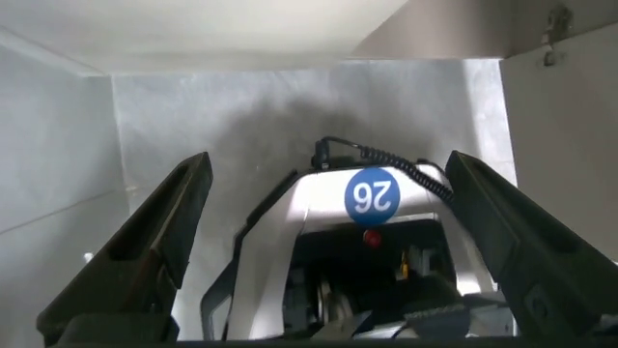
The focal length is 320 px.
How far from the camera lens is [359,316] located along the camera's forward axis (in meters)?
0.356

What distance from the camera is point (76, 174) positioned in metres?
0.480

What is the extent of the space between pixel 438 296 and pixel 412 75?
50.6cm

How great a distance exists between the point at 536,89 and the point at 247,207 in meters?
0.623

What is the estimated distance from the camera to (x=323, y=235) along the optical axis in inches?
20.28

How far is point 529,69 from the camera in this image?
0.587 meters

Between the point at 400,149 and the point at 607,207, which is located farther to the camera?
the point at 400,149

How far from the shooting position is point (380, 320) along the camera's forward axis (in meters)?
0.343

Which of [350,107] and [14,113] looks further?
[350,107]

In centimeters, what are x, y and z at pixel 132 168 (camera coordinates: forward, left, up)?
(63.4, 35.6, 2.0)

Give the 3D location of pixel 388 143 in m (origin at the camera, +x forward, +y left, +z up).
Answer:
(0.737, -0.189, 0.081)

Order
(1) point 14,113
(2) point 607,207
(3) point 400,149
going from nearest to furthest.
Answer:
(1) point 14,113 → (2) point 607,207 → (3) point 400,149

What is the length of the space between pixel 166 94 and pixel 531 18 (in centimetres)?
70.7

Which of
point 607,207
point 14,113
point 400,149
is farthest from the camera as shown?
point 400,149

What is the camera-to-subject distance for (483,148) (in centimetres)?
79.2

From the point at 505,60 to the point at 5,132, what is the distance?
81.3cm

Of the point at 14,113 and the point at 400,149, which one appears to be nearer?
the point at 14,113

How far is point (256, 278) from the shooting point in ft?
1.665

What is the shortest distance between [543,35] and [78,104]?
80.3 centimetres

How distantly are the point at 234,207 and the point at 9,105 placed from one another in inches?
16.13

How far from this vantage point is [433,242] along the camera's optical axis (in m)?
0.556

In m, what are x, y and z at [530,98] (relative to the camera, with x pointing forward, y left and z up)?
(0.603, -0.433, 0.156)

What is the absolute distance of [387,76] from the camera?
0.696m
